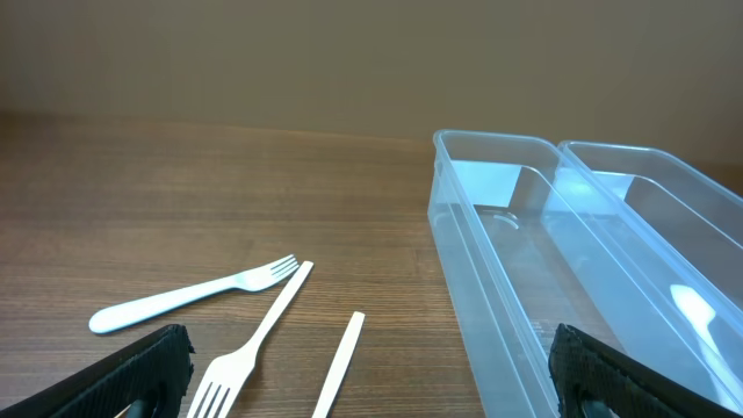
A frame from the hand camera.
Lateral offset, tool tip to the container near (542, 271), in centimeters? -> It comes to 17.3 cm right.
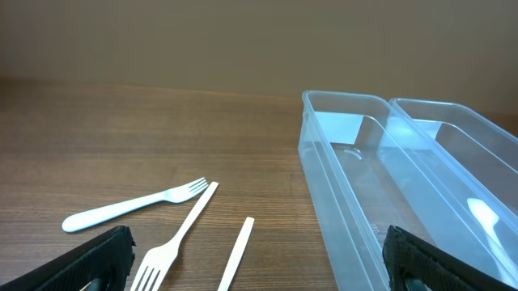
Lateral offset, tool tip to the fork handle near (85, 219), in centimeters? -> It comes to 18.8 cm left.
